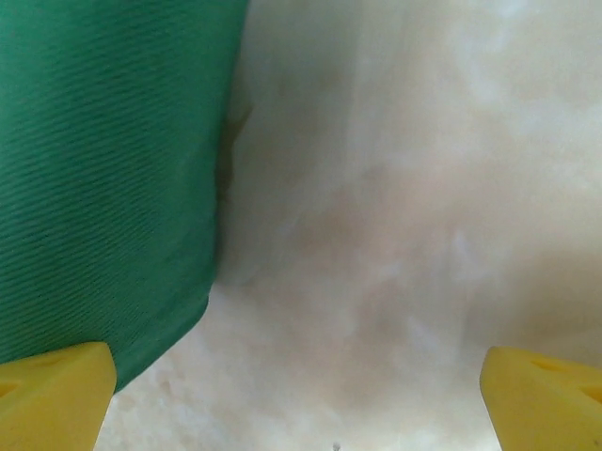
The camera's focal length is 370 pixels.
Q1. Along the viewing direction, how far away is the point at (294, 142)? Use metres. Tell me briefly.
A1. Its depth is about 0.114 m.

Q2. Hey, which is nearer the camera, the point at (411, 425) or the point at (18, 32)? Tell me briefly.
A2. The point at (18, 32) is closest.

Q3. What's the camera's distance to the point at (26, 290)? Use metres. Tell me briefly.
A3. I'd estimate 0.076 m.

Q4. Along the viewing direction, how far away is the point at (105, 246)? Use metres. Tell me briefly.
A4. Close to 0.085 m.

